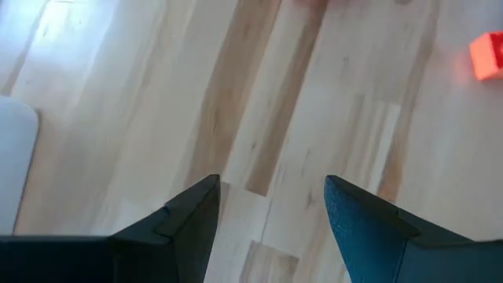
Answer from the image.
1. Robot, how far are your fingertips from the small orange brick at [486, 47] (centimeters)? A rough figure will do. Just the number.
22
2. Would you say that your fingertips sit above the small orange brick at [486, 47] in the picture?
no
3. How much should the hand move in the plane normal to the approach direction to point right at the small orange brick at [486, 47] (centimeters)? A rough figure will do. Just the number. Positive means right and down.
[17, -6]
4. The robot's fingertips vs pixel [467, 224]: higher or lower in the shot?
higher
